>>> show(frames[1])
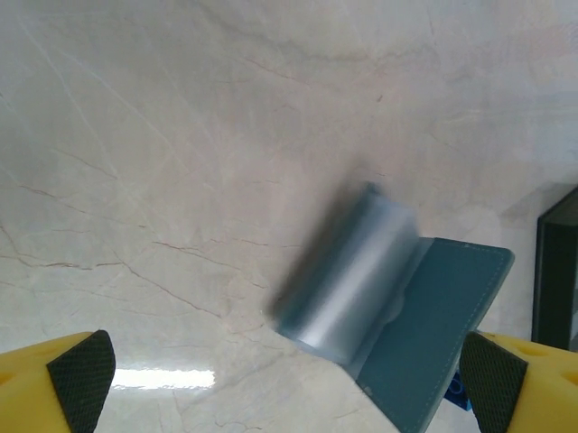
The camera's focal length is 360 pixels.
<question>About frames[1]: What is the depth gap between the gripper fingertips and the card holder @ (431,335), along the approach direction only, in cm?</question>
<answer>about 7.6 centimetres</answer>
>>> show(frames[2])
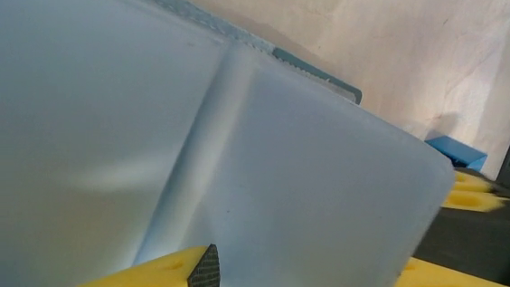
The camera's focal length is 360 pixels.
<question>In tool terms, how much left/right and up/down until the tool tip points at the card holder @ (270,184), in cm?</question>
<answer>left 0.4 centimetres and up 2.6 centimetres</answer>
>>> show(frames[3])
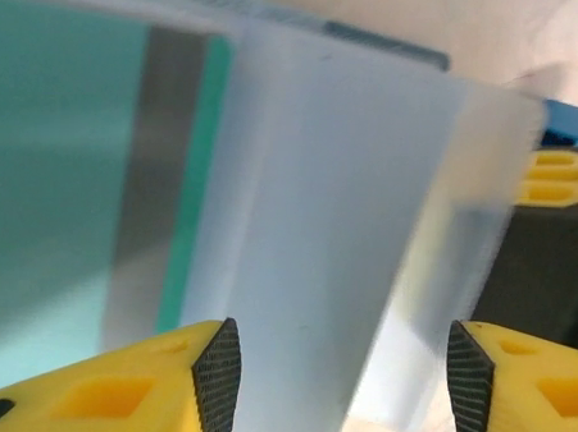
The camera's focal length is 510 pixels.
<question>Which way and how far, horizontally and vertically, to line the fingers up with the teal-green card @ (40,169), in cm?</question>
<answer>left 5.3 centimetres and up 3.2 centimetres</answer>
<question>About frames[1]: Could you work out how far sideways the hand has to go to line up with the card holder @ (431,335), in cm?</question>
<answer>right 8.0 centimetres</answer>
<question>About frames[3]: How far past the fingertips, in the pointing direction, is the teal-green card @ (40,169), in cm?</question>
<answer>about 1.0 centimetres</answer>
